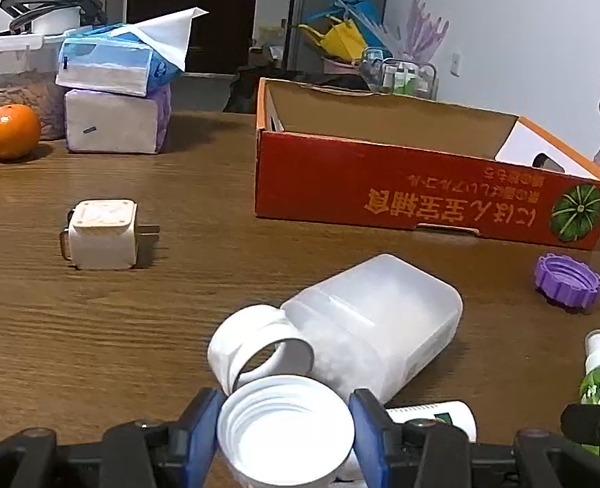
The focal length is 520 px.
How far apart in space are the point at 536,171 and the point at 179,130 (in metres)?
0.397

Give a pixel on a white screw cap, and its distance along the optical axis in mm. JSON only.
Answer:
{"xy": [286, 435], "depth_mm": 129}

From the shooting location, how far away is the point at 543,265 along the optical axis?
35.4 centimetres

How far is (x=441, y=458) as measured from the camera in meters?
0.086

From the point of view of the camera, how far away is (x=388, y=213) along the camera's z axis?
41.3 centimetres

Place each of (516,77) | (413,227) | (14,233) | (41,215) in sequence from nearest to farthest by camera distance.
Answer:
(14,233)
(41,215)
(413,227)
(516,77)

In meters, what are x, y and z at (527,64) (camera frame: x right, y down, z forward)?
(0.688, -0.550, 1.399)

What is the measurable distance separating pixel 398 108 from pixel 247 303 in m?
0.380

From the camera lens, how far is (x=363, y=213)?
0.410 metres

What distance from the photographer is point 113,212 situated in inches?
12.66

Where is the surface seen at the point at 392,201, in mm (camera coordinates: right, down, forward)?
(73, -34, 407)

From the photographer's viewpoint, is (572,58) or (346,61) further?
(346,61)

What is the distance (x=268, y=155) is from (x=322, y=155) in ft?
0.133

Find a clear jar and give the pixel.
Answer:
[373,324]

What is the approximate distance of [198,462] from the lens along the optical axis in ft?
0.338

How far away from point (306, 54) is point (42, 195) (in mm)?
2799

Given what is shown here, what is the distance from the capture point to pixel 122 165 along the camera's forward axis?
0.480 m

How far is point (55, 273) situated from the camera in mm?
309

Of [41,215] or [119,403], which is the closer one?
[119,403]
